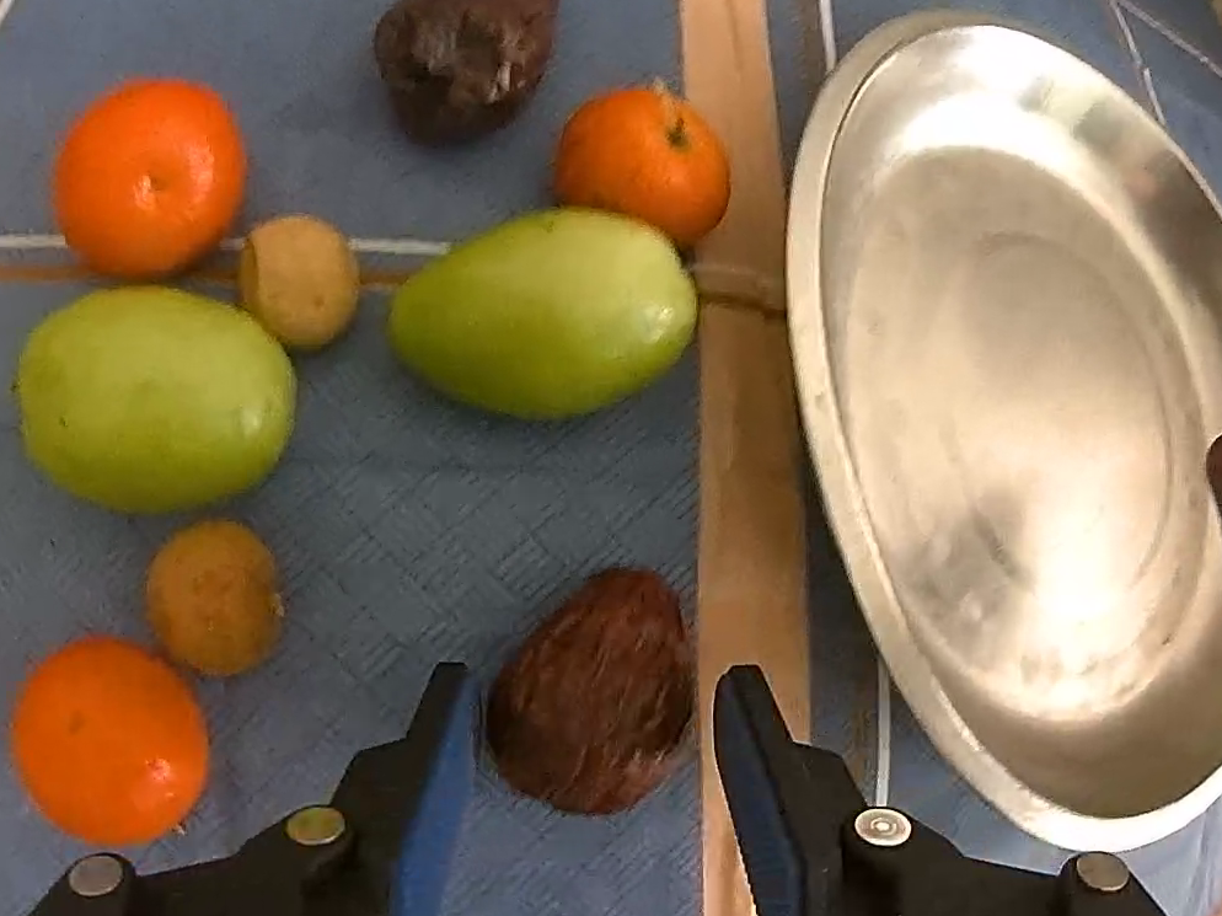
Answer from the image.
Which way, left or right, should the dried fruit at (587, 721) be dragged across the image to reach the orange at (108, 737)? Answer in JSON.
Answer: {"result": "left"}
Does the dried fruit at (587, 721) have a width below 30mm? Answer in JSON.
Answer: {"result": false}
